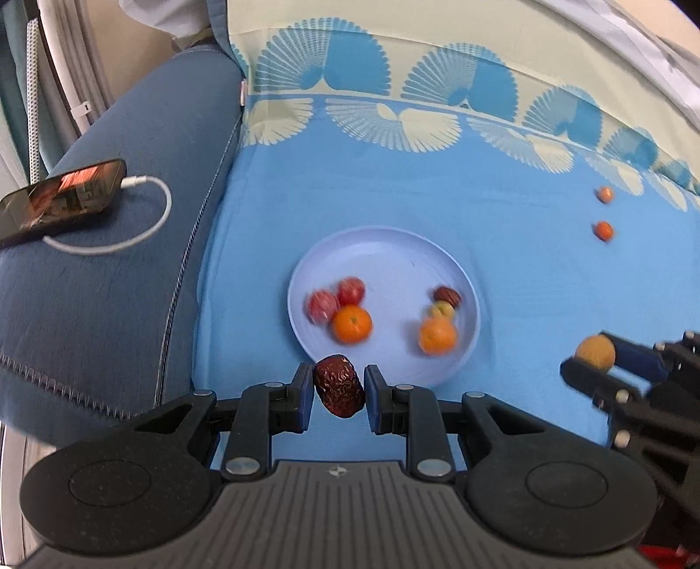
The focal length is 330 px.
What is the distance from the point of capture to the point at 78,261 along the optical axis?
0.188 m

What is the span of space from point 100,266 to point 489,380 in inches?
14.78

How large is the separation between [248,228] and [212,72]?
319 mm

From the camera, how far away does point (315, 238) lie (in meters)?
0.406

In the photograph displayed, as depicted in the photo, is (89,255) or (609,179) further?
(609,179)

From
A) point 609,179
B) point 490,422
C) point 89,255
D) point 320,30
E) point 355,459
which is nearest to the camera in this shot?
point 490,422

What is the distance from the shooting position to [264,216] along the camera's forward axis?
0.421 m

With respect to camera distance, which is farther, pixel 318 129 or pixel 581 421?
pixel 318 129

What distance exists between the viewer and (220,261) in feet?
1.194

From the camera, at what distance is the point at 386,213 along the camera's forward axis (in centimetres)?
44.3

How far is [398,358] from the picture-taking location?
31.7cm

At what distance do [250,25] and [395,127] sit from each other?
1.177 feet

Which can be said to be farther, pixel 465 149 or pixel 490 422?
pixel 465 149

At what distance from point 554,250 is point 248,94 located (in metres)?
0.615

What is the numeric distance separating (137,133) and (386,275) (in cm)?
33.9

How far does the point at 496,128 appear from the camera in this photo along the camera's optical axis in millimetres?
604

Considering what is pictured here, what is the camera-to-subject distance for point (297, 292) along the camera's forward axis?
1.107 feet

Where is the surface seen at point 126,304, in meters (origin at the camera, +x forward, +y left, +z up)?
(0.218, 0.171, -0.010)

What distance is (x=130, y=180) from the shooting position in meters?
0.220

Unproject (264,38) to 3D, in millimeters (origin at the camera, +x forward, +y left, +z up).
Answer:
(465, 145, 481)

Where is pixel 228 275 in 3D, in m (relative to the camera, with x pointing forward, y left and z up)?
(0.356, 0.129, 0.019)

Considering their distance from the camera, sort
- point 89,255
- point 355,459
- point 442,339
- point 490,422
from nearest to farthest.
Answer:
1. point 490,422
2. point 89,255
3. point 355,459
4. point 442,339

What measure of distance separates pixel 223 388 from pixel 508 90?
77.8 centimetres
